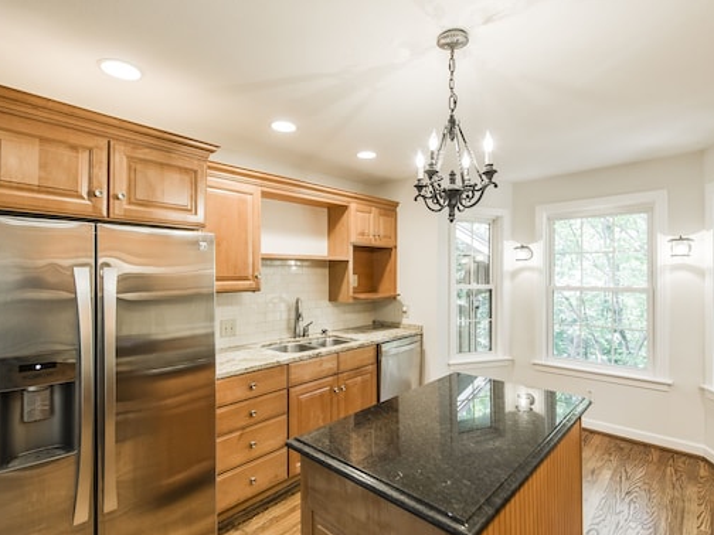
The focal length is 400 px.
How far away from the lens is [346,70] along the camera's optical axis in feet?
6.26

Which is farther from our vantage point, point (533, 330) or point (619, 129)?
point (533, 330)

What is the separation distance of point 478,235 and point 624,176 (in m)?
1.42

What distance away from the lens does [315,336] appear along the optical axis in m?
3.65

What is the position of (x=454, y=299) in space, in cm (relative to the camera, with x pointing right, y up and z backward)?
(99, -32, -399)

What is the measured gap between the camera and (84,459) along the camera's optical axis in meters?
1.71

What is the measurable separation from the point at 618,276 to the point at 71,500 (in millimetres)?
4290

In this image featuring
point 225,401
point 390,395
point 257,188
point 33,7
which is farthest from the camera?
point 390,395

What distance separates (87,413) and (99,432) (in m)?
0.11

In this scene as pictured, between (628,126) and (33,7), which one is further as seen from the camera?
(628,126)

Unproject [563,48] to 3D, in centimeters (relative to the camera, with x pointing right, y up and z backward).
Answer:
(90, 96, -171)

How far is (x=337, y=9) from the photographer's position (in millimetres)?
1477

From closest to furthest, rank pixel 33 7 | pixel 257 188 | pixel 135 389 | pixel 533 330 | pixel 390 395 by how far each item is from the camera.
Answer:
pixel 33 7 → pixel 135 389 → pixel 257 188 → pixel 390 395 → pixel 533 330

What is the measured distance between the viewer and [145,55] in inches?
71.0

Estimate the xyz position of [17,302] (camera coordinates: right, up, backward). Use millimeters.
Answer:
(-1317, -135, -1579)

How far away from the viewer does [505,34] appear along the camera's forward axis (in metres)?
1.61

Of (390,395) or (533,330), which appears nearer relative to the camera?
(390,395)

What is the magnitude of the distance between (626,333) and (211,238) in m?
3.74

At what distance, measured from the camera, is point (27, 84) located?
205cm

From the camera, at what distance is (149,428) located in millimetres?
1899

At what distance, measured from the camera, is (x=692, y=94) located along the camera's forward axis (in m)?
2.14

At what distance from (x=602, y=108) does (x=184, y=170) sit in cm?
246

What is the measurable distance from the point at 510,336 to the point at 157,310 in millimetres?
3545
